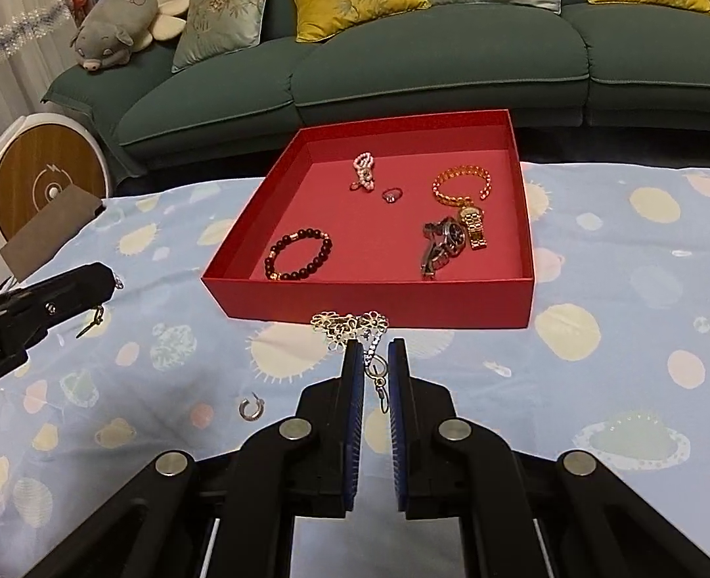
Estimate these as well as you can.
Prompt: Is it more than 150 mm from the camera to point x=469, y=481? True or false?
Response: false

Prompt: Is it more than 170 mm from the camera to point x=259, y=451? True or false?
Response: false

Prompt: Is it more than 80 mm from the camera to point x=659, y=404? True or false?
Response: true

Prompt: Is it more than 160 mm from the camera to point x=431, y=369? True or false?
Response: true

